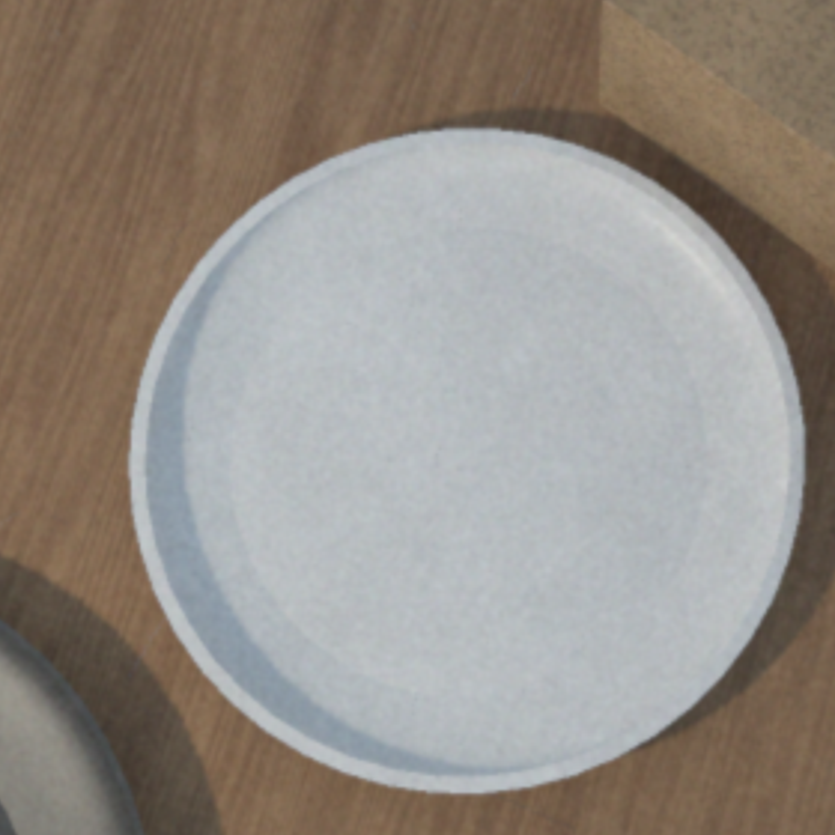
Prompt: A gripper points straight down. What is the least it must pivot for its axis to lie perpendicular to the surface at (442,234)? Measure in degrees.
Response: 4

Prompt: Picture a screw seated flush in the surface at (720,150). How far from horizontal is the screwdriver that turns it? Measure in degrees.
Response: 0

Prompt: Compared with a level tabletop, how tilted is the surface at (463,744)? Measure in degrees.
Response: 20

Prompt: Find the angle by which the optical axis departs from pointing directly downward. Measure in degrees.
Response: 13

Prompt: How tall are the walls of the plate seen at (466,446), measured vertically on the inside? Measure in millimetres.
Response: 14

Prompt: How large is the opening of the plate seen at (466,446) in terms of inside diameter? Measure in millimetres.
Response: 199

